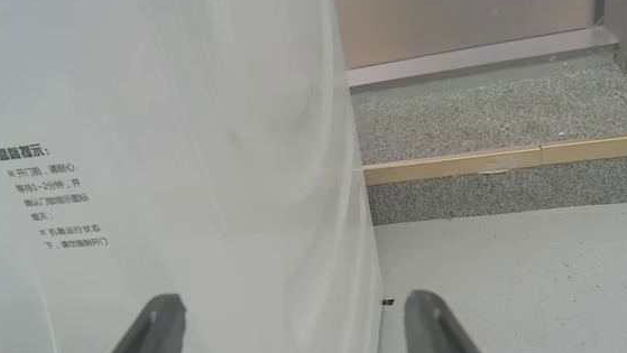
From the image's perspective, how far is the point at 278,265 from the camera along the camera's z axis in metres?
0.35

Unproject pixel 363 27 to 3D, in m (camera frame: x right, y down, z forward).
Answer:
(0.099, -0.299, 1.152)

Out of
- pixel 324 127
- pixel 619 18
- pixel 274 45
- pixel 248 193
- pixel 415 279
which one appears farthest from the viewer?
pixel 619 18

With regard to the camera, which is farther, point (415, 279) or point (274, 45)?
point (415, 279)

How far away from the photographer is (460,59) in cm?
111.5

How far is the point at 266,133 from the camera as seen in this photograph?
1.146 feet

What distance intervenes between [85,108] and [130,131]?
0.02 meters

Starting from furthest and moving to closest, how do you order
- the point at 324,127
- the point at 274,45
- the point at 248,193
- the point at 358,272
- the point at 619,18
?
the point at 619,18
the point at 358,272
the point at 324,127
the point at 274,45
the point at 248,193

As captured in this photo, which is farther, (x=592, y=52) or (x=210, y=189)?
(x=592, y=52)

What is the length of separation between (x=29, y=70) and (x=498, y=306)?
2.243 ft

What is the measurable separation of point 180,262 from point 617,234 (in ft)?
2.54

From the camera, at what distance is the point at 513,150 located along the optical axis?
0.88 meters

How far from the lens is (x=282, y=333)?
13.65 inches

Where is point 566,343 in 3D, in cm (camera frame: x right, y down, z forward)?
(30.7, 20.3, 66.3)

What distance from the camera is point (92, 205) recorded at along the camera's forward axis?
214mm

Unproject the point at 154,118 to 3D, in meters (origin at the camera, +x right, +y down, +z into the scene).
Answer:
(-0.064, -0.023, 0.222)

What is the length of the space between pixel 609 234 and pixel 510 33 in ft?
1.59

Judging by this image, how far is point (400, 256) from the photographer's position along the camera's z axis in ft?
2.88

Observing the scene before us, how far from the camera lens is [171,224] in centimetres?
22.8

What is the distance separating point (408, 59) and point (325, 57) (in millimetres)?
670

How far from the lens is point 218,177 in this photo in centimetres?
27.6

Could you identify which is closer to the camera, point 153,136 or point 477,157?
point 153,136

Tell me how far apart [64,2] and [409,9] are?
1.02 meters
